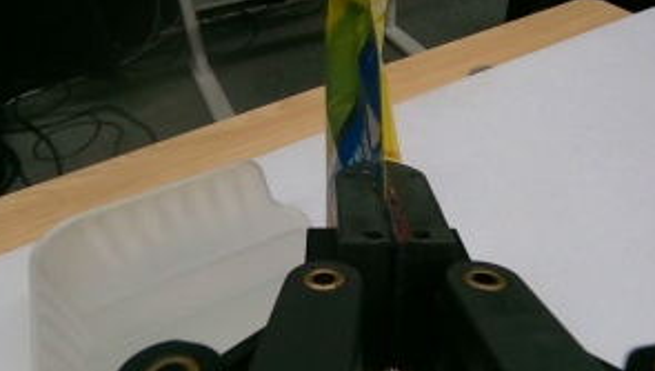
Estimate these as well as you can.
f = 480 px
Estimate the distance between the camera and the surface at (x=96, y=196). In centimetres, please.
41.6 cm
Compare the surface at (x=127, y=23) with the surface at (x=418, y=3): which one is closer to the camera?
the surface at (x=127, y=23)
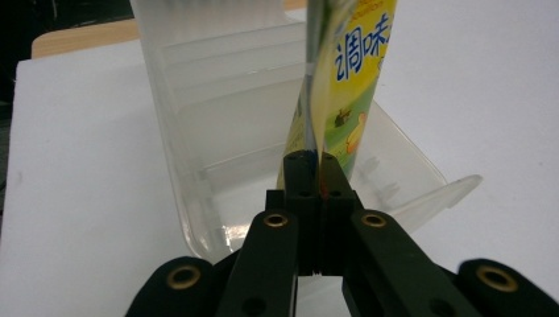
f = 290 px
Estimate the distance between the camera and the tub @ (x=198, y=132). In centimetres, please.
20.1 cm
Compare the surface at (x=535, y=135) with the surface at (x=429, y=60): which one is closer to the camera?
the surface at (x=535, y=135)
